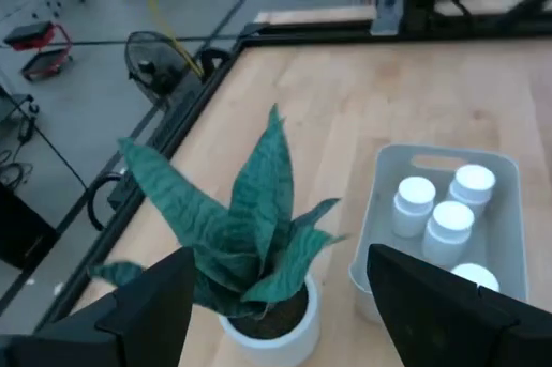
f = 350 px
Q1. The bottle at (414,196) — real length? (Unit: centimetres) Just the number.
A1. 7.1

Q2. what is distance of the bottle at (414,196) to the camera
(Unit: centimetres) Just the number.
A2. 35.9

